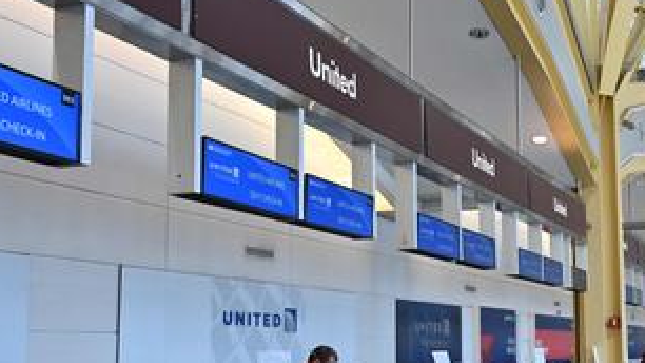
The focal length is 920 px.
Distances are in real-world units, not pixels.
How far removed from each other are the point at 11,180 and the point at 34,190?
18cm

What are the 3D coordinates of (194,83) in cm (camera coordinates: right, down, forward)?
(-53, -41, 411)

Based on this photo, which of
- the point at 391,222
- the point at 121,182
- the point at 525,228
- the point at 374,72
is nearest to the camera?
the point at 374,72

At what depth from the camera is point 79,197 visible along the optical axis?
6275mm

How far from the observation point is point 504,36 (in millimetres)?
8430

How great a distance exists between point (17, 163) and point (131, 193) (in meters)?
1.06

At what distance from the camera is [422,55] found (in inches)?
380

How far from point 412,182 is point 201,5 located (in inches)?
104

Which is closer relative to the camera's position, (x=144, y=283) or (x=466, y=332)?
(x=144, y=283)

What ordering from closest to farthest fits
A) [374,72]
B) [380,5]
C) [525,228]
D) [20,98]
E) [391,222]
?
[20,98] < [374,72] < [380,5] < [391,222] < [525,228]

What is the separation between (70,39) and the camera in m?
3.61

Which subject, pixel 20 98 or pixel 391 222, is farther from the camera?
pixel 391 222

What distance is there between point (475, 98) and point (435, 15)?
238cm

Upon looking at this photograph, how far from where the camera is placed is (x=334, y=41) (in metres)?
4.99

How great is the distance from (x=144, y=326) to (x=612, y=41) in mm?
6725

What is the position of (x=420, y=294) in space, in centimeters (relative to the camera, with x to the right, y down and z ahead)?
(115, 132, 1077)

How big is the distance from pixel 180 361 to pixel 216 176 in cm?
304

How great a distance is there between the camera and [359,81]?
17.1ft

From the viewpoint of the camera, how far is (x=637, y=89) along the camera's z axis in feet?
44.0

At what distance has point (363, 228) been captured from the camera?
5740 mm

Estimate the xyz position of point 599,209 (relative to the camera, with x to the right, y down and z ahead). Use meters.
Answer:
(3.36, 0.33, 10.89)

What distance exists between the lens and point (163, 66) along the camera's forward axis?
7273mm
